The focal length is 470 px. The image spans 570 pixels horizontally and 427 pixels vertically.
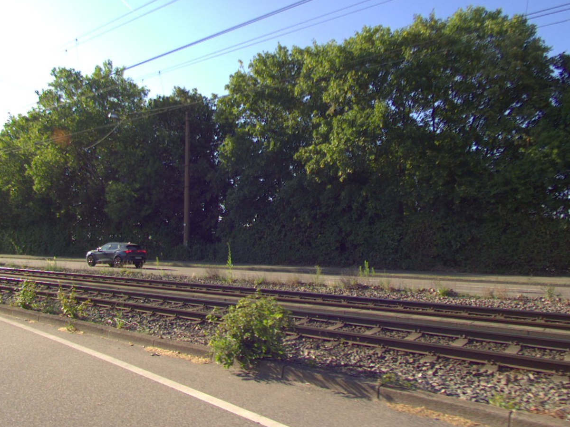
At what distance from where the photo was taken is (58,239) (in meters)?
46.4

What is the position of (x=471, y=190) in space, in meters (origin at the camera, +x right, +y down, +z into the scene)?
(9.28, -1.08, 25.37)

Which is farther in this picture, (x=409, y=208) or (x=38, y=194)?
(x=38, y=194)

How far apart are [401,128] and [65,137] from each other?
29.2m

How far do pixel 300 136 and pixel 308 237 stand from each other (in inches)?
276

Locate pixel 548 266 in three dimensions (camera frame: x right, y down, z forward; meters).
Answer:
(12.36, 2.49, 24.24)

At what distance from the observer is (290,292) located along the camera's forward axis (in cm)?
1274

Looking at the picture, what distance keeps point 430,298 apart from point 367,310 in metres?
3.16

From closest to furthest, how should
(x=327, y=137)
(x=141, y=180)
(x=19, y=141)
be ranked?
(x=327, y=137), (x=141, y=180), (x=19, y=141)

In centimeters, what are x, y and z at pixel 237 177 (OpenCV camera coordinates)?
(-390, -284, 3832)

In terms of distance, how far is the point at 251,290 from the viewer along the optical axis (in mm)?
13388

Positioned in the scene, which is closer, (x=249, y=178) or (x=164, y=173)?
(x=249, y=178)

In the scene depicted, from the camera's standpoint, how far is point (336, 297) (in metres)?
12.0

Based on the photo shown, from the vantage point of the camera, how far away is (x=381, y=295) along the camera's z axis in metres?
12.6

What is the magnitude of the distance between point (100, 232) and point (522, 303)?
38.9 metres

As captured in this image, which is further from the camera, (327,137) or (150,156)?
(150,156)

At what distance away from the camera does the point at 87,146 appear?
140 feet

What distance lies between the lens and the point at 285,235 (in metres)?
32.5

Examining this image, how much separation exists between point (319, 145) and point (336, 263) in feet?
23.3

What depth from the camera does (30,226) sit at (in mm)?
49619

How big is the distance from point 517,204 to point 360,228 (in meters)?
8.23

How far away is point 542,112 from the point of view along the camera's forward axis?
29517mm

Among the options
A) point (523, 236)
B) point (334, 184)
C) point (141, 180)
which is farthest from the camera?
point (141, 180)
